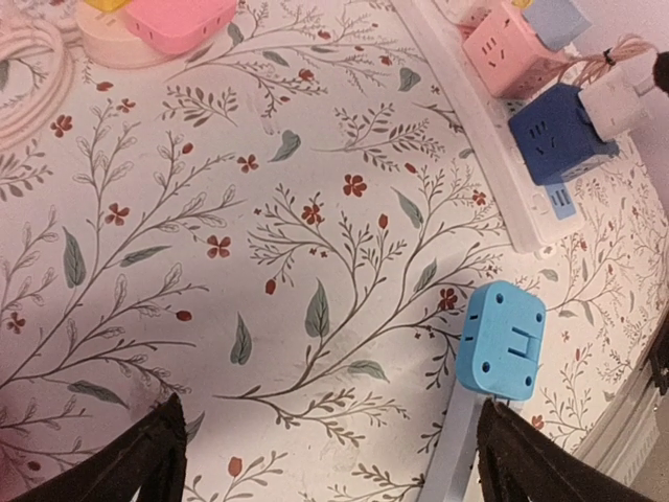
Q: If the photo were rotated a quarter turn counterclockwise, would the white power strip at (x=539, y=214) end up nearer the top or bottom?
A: top
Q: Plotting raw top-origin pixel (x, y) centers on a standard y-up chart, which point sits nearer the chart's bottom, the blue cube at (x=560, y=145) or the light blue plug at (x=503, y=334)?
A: the blue cube
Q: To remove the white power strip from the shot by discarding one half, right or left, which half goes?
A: right
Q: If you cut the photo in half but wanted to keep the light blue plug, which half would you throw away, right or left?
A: left
